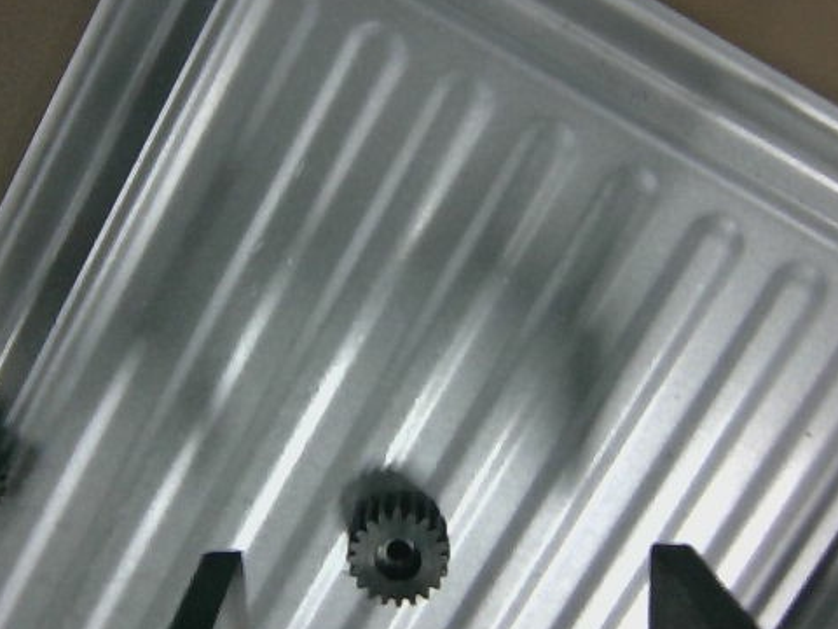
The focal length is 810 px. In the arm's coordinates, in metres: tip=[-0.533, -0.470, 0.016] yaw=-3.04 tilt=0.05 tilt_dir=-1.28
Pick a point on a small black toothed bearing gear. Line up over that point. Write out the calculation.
Small black toothed bearing gear: at (395, 540)
Going straight down, the gripper lands at: (441, 563)
Offset right in the image ~ -0.009 m
Offset up in the image ~ 0.003 m
Image right, in the arm's axes = (cos(yaw), sin(yaw)) = (cos(-3.04), sin(-3.04)) = (-0.995, -0.101)
Image up, in the arm's axes = (-sin(yaw), cos(yaw)) = (0.101, -0.995)
Move = offset right * image right + offset up * image up = -0.009 * (-0.995, -0.101) + 0.003 * (0.101, -0.995) = (0.009, -0.002) m
Target = tip + move = (-0.533, -0.470) + (0.009, -0.002) = (-0.524, -0.472) m
Distance to move = sqrt(0.009**2 + (-0.002)**2) = 0.009 m
Lined up already (within 0.02 m)? 0.009 < 0.02, so yes
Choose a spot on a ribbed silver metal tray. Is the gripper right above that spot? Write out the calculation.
Ribbed silver metal tray: at (521, 217)
Going straight down, the gripper lands at: (441, 563)
Offset right in the image ~ 0.018 m
Offset up in the image ~ 0.071 m
Image right, in the arm's axes = (cos(yaw), sin(yaw)) = (cos(-3.04), sin(-3.04)) = (-0.995, -0.101)
Image up, in the arm's axes = (-sin(yaw), cos(yaw)) = (0.101, -0.995)
Move = offset right * image right + offset up * image up = 0.018 * (-0.995, -0.101) + 0.071 * (0.101, -0.995) = (-0.011, -0.072) m
Target = tip + move = (-0.533, -0.470) + (-0.011, -0.072) = (-0.544, -0.542) m
Distance to move = sqrt((-0.011)**2 + (-0.072)**2) = 0.073 m
Lined up (within 0.02 m)? 0.073 >= 0.02, so no
